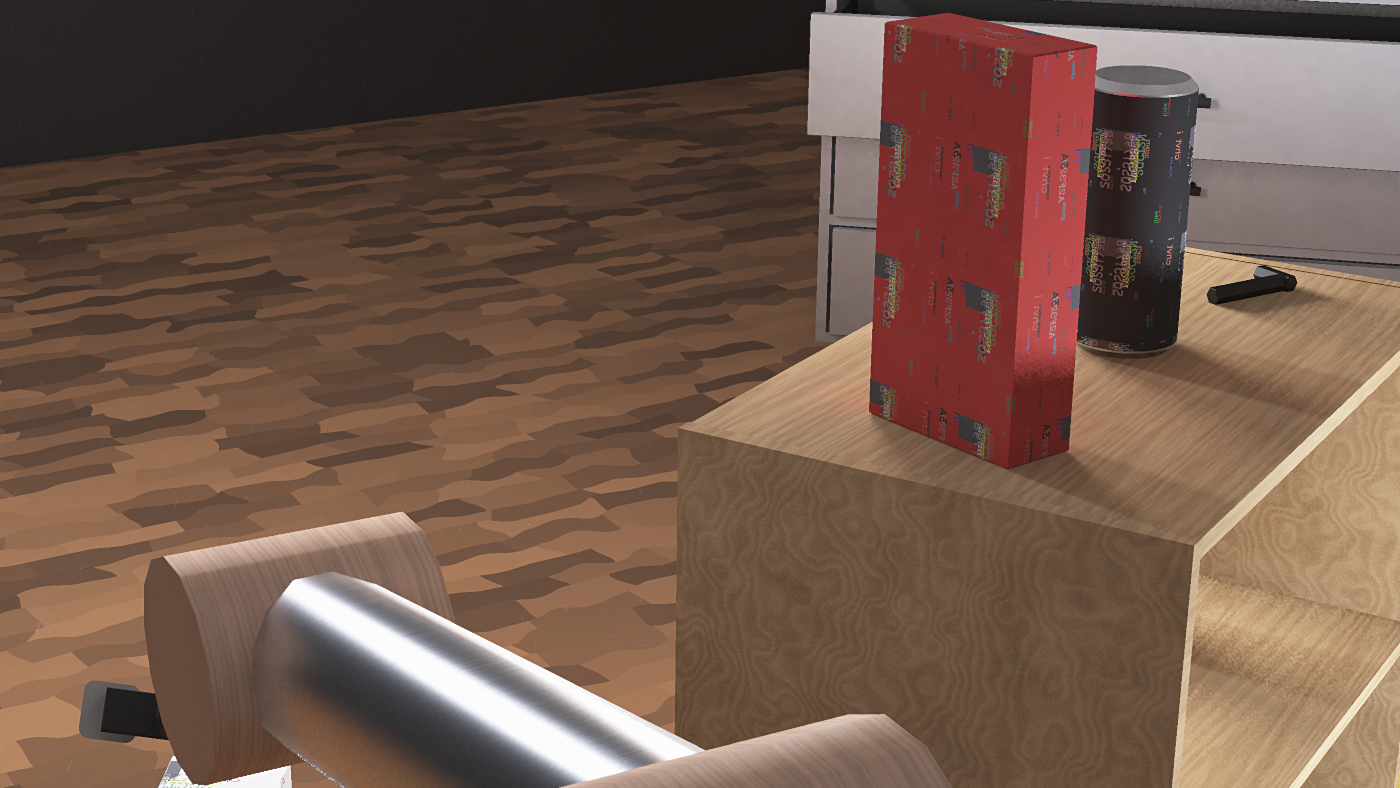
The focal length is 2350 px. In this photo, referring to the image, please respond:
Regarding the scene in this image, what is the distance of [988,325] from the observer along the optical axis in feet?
3.230

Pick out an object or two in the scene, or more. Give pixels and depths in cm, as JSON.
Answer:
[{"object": "can", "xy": [1136, 210], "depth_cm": 110.5}]

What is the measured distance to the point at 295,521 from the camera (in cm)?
241.2

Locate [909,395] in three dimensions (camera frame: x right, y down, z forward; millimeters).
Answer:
(92, 1, 1033)

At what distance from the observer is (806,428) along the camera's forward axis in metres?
1.038

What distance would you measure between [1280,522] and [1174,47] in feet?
4.294

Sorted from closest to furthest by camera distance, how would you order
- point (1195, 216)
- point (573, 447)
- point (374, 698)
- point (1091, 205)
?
point (374, 698) < point (1091, 205) < point (573, 447) < point (1195, 216)

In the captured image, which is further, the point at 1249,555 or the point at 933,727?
the point at 1249,555

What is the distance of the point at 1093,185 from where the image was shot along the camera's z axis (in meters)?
1.113

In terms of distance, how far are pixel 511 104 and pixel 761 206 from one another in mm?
807

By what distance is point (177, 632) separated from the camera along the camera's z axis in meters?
1.036

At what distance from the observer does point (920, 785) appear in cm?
71.0

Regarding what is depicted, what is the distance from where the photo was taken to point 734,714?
1.064 m

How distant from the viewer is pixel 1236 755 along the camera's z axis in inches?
45.49

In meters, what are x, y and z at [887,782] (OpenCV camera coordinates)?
(0.056, 0.117, 0.707)

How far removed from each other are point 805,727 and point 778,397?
344 millimetres

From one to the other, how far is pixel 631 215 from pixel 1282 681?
2381 mm

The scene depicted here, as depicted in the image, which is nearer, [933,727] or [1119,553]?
[1119,553]
